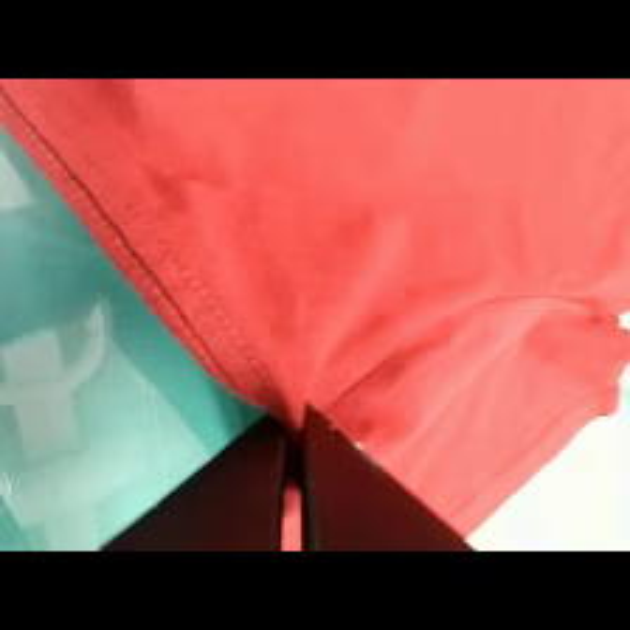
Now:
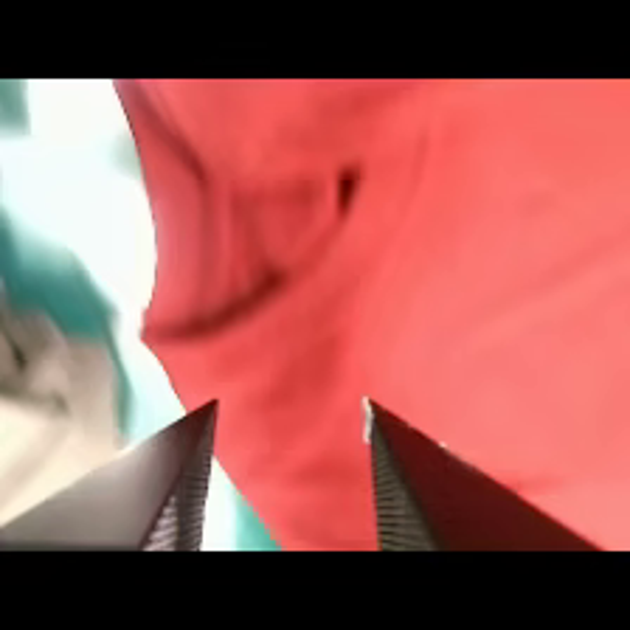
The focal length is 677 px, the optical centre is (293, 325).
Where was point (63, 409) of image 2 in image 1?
out of view
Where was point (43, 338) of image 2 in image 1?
out of view
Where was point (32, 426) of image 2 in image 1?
out of view
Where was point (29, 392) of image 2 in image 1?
out of view
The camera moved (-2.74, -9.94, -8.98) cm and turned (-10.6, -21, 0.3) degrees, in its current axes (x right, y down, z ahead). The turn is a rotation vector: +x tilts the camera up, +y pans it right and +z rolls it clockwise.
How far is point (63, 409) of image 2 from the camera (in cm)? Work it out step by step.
Match in image 1: out of view, so can't triangulate
Depth: about 18.8 cm
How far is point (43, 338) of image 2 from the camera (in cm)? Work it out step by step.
Match in image 1: out of view, so can't triangulate
Depth: about 19.6 cm
